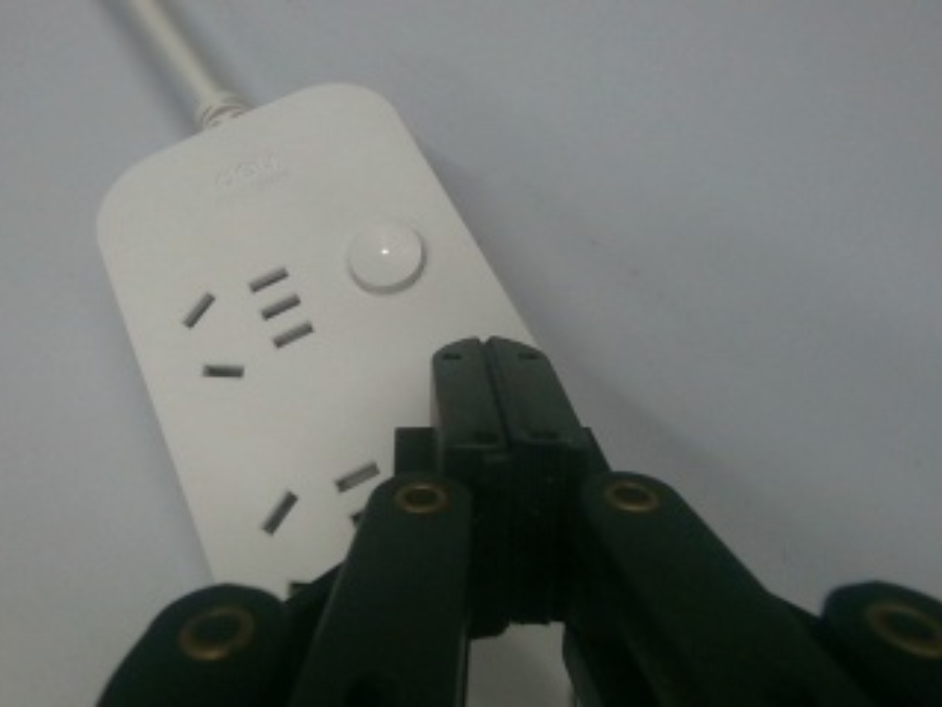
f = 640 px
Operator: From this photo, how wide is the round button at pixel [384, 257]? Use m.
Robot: Approx. 0.014 metres
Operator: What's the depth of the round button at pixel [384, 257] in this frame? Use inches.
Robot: Approx. 4.7 inches
